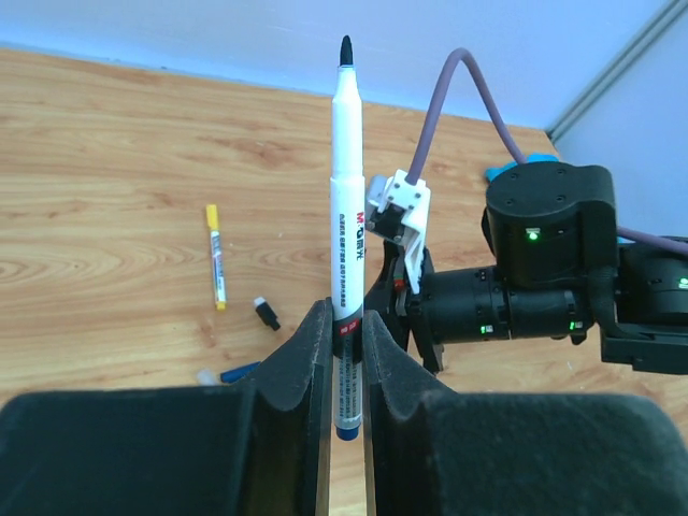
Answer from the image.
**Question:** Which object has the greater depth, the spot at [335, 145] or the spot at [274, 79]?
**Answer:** spot at [274, 79]

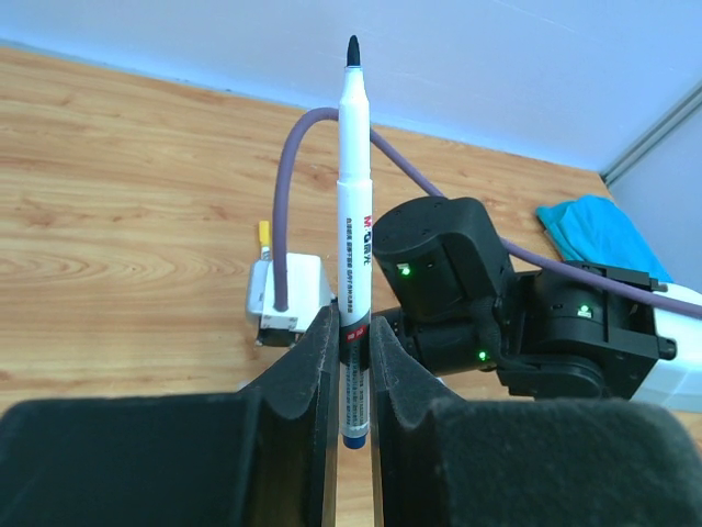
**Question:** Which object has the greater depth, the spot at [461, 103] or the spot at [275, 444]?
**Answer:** spot at [461, 103]

